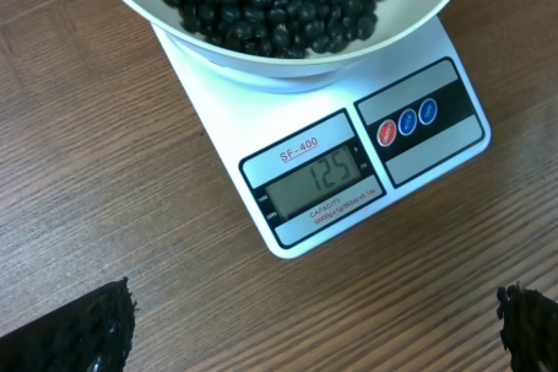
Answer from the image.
### Could you tell me how far apart the grey digital display seen at x=328, y=176 and the white scale seen at x=330, y=150 really are? Give it in inches. Reply in plain English.
0.6 in or so.

### Give me the depth of the grey digital display seen at x=328, y=176. Give it in inches. Reply in plain English.
8.9 in.

### What's the biggest dimension of the grey digital display seen at x=328, y=176? Give it in inches. Reply in plain English.
2.0 in, roughly.

### Let's figure out how wide the grey digital display seen at x=328, y=176 is. Give it in inches. Reply in plain English.
Approximately 0.8 in.

### Depth of the white scale seen at x=330, y=150 from the viewer? Give it in inches. Reply in plain English.
Depth: 8.9 in.

